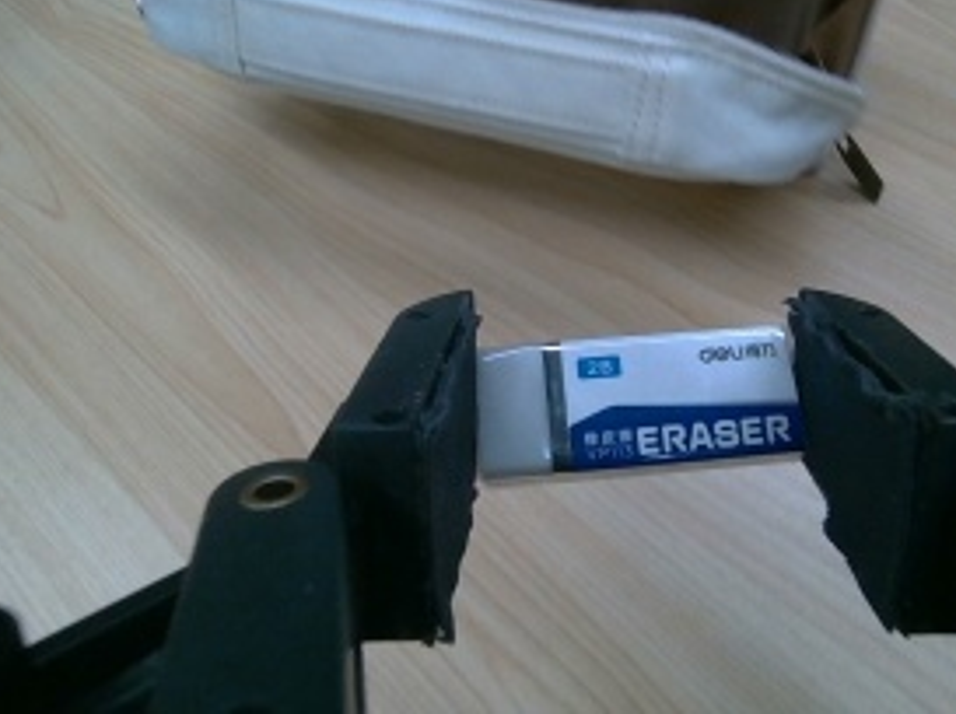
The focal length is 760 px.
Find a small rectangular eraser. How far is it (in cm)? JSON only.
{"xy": [639, 411], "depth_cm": 9.0}
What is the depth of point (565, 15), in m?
0.186
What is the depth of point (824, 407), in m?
0.086
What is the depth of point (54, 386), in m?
0.232
